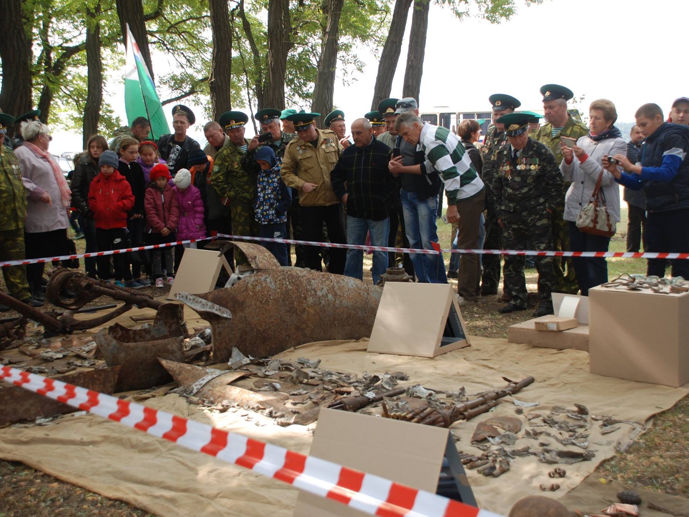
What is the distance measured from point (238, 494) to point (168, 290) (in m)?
5.70

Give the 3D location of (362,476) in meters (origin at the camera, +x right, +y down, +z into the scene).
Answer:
(0.05, 0.65, 1.89)

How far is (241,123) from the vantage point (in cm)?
805

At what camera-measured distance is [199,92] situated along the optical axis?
97.1ft

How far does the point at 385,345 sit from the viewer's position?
543cm

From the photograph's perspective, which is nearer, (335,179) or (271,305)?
(271,305)

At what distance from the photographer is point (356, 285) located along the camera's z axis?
5.83 m

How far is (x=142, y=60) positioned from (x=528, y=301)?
7.44 metres

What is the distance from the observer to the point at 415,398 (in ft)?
13.8

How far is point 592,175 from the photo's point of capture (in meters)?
6.03

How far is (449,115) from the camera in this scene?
29.2 metres

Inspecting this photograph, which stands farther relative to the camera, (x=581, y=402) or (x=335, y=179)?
(x=335, y=179)

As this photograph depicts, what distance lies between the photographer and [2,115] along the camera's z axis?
6802 millimetres

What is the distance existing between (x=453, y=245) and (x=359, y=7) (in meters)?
14.7

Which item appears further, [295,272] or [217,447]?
[295,272]

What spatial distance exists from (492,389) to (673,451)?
1.24m

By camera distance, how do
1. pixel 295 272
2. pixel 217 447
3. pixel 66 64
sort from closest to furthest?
pixel 217 447 → pixel 295 272 → pixel 66 64

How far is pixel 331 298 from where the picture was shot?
5.58m

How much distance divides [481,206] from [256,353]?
3.24 m

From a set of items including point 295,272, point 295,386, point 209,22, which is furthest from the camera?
point 209,22

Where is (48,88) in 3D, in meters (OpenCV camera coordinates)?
(-9.13, -5.22, 19.42)

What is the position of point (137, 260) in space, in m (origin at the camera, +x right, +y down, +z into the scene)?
(-2.81, 0.02, 8.58)

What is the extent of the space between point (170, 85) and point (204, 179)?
74.0ft
